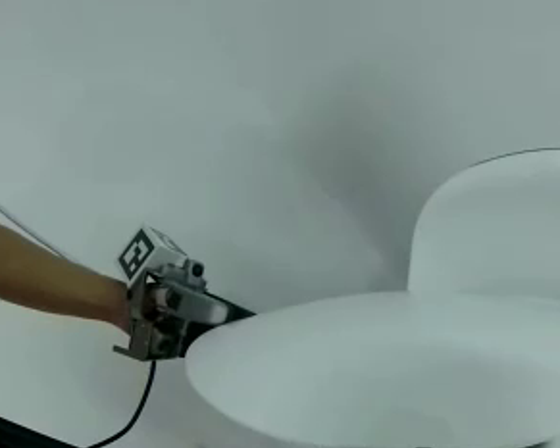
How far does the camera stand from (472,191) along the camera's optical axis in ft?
1.20

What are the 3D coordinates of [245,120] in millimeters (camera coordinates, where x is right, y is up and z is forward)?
(-118, 330, 990)

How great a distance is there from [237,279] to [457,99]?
721mm

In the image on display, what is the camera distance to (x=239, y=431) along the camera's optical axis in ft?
2.39

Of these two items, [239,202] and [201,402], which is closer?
[201,402]

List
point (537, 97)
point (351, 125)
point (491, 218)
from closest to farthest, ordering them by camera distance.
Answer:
point (491, 218) < point (537, 97) < point (351, 125)

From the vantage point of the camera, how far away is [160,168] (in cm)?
84.9

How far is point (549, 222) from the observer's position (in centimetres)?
26.5

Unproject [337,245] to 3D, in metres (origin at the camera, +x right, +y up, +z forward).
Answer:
(0.198, -0.071, 1.022)

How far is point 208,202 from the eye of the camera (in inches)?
34.67

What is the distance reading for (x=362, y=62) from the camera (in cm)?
68.9

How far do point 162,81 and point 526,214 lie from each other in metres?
0.99

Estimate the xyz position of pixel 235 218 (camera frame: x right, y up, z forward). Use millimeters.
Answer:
(-128, 18, 899)

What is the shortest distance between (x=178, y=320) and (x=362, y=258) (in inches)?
32.05

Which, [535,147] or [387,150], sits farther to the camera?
[387,150]

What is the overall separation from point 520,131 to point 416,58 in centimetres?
27.4

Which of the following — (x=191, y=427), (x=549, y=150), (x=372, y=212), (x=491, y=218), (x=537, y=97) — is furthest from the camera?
(x=372, y=212)

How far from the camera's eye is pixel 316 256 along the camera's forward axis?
38.38 inches

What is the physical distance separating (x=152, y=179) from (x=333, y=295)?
2.110 ft

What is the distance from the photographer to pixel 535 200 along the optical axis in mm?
278

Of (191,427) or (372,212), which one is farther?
(372,212)

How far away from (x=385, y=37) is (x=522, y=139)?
1.225ft

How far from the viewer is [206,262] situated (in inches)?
32.85
